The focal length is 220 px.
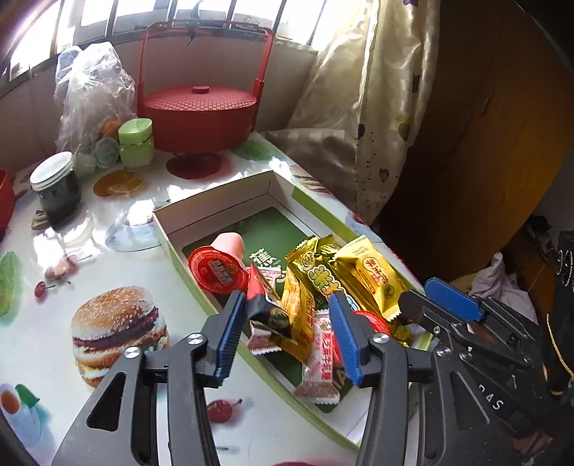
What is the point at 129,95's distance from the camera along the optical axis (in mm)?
216

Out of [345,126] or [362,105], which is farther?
[345,126]

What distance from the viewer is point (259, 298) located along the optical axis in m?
0.11

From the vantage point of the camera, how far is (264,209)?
0.25m

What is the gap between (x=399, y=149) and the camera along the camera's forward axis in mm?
518

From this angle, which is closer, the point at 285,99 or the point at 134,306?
the point at 134,306

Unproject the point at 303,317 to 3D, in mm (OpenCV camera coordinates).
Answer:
(12, 50, 138)

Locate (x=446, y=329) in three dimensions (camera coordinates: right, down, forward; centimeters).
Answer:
(9.4, 5.2, 9.6)

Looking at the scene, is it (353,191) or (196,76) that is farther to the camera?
(353,191)

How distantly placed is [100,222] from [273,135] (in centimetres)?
52.0

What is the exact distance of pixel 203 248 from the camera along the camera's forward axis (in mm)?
146

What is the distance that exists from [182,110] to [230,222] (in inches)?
7.45

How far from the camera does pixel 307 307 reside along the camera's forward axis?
14.9cm

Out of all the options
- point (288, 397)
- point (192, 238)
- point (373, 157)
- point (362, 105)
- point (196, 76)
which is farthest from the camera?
point (373, 157)

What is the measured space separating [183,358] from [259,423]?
0.10m

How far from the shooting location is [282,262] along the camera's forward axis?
0.685 feet

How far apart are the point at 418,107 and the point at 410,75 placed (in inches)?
3.72

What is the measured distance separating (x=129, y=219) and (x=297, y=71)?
616 mm

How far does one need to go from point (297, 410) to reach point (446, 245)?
0.89 metres

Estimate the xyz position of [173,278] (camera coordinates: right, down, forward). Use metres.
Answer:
(-0.096, 0.033, 0.170)

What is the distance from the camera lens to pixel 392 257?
25.5 cm

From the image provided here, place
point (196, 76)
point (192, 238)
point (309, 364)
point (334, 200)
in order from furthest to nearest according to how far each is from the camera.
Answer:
1. point (196, 76)
2. point (334, 200)
3. point (192, 238)
4. point (309, 364)

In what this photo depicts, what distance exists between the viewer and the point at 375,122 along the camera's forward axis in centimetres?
49.1
